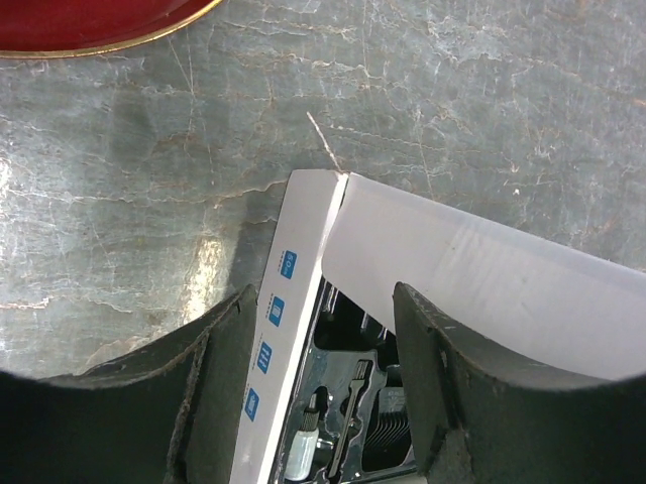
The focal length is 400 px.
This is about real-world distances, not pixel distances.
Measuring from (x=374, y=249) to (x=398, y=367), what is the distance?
137 mm

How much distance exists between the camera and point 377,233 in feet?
0.588

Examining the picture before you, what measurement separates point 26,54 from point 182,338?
14.9 centimetres

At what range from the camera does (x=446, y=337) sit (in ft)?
0.298

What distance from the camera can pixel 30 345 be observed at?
19.9 centimetres

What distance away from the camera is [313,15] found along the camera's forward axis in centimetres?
25.3

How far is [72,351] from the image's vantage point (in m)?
0.209

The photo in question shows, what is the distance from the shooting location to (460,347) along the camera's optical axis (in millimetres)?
85

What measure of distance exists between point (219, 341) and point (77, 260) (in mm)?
150

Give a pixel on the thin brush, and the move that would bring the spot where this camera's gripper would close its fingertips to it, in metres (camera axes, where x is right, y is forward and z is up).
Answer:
(353, 404), offset (0.018, 0.108, -0.087)

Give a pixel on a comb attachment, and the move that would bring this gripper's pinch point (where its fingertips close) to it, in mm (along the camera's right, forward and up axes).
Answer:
(389, 425), offset (45, 135, -113)

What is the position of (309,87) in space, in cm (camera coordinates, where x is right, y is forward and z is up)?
(-1.3, 26.0, 10.3)

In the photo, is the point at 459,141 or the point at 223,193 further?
the point at 459,141

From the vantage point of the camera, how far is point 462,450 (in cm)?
7.3

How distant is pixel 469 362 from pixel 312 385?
17.3cm

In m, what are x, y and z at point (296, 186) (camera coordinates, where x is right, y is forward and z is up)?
(-0.021, 0.250, 0.036)

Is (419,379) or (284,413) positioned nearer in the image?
(419,379)

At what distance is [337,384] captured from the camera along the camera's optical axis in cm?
24.5

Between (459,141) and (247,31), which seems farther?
(459,141)
